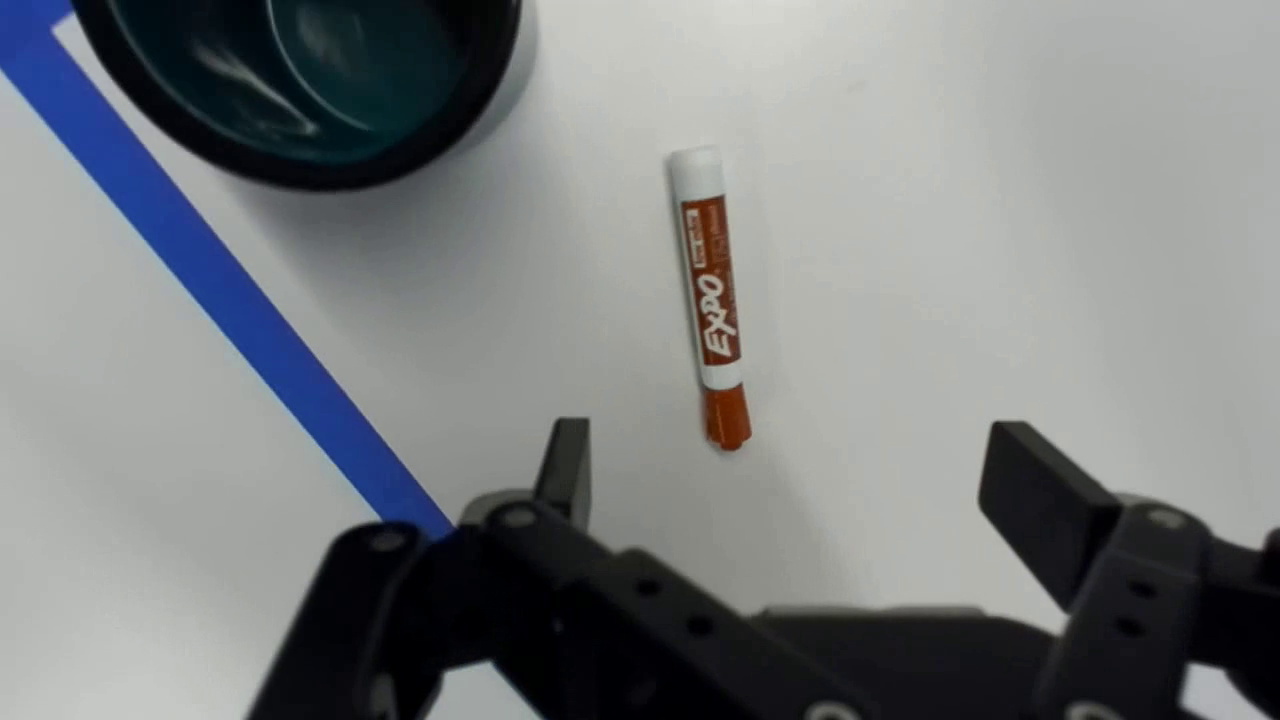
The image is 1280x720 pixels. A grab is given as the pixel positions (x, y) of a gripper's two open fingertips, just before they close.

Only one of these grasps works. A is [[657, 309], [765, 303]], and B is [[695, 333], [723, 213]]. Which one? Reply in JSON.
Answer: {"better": "A", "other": "too_narrow"}

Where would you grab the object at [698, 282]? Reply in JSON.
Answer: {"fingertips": [[663, 319], [762, 304]]}

